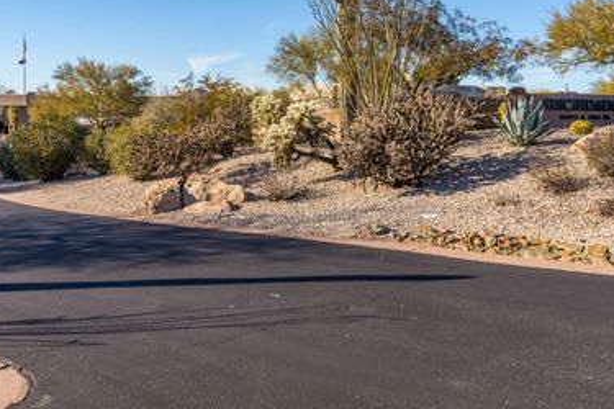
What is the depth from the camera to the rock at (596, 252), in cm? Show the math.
Edge pixels: (585, 251), (608, 251)
True span across the view ≈ 28.6 cm
Span in pixels = 608 - 585 = 23 px
Focal length ≈ 670 px
Depth = focal length · true span / span in pixels = 670 · 28.6 / 23 = 833.1 cm
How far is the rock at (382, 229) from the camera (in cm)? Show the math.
Edge pixels: (370, 230), (392, 230)
True span across the view ≈ 34.9 cm
Span in pixels = 392 - 370 = 22 px
Depth = focal length · true span / span in pixels = 670 · 34.9 / 22 = 1062.9 cm
